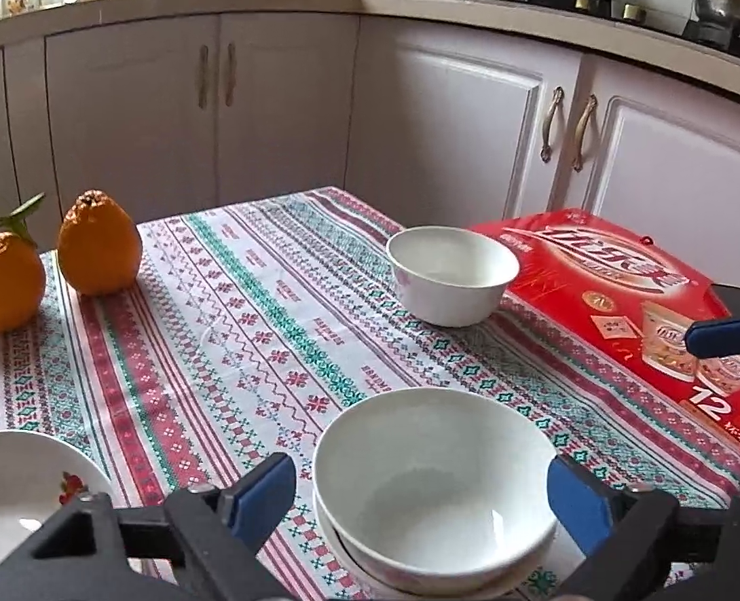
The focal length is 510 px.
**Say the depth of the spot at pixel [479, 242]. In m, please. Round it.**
0.46m

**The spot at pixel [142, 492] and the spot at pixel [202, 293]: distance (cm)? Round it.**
22cm

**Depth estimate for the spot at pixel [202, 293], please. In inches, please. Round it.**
17in

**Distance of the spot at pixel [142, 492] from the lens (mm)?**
257mm

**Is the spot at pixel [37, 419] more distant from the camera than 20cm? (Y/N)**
Y

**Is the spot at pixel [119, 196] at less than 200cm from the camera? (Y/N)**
Y

